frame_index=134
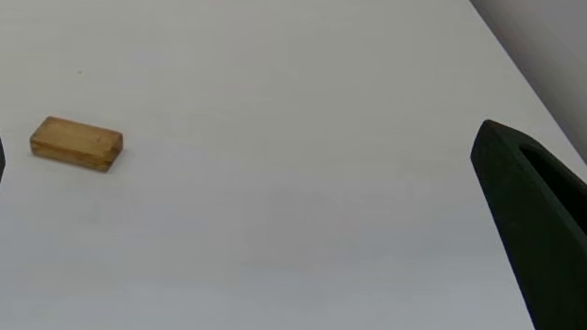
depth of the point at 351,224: 38 centimetres.
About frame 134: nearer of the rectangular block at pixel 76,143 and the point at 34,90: The rectangular block at pixel 76,143.
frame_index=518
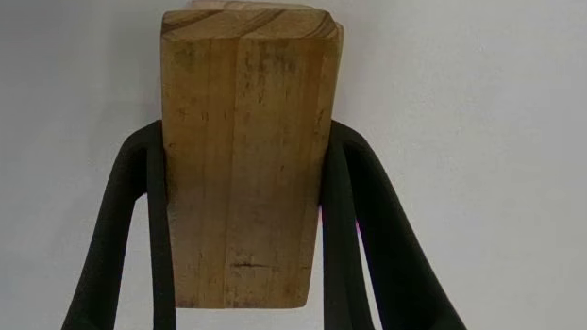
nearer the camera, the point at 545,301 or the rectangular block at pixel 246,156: The rectangular block at pixel 246,156.
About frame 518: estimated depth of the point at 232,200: 15 centimetres.
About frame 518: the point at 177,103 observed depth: 13 centimetres.
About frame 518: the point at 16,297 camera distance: 19 centimetres.
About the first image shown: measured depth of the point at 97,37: 53 centimetres.
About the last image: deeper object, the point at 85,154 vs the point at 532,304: The point at 532,304.
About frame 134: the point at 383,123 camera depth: 47 centimetres.
